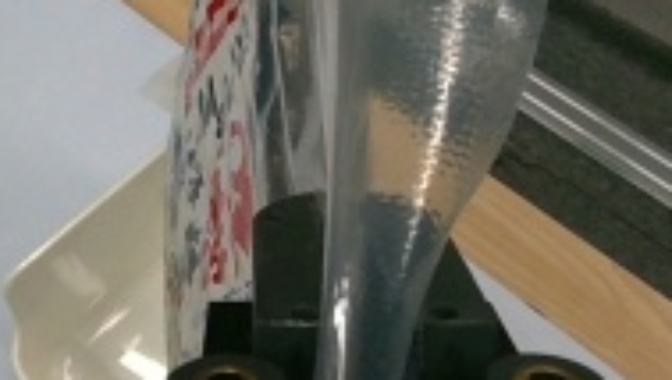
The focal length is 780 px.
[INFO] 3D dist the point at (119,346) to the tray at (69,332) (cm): 3
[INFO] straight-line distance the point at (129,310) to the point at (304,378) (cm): 36
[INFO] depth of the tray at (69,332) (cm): 39
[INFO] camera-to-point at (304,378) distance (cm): 8
